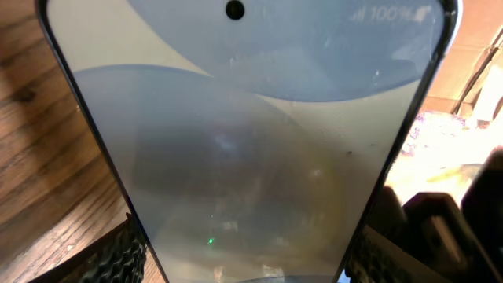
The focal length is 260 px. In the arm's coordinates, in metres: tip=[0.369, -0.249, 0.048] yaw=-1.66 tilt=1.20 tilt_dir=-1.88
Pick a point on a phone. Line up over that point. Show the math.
Phone: pixel (250, 97)
Spot straight below the gripper: (249, 232)
Offset right in the picture ≈ -0.004 m
Offset up in the picture ≈ 0.058 m
Picture right, in the arm's axes = (cos(yaw), sin(yaw)) = (cos(-1.66), sin(-1.66)) = (-0.089, -0.996)
Picture up, in the arm's axes = (-sin(yaw), cos(yaw)) = (0.996, -0.089)
Move = offset right * picture right + offset up * picture up = -0.004 * (-0.089, -0.996) + 0.058 * (0.996, -0.089) = (0.058, -0.001) m
Target = tip + move = (0.369, -0.249) + (0.058, -0.001) = (0.427, -0.250) m
Length of the move = sqrt(0.058^2 + (-0.001)^2) = 0.058 m
Already lined up (within 0.02 m)? 0.058 >= 0.02, so no
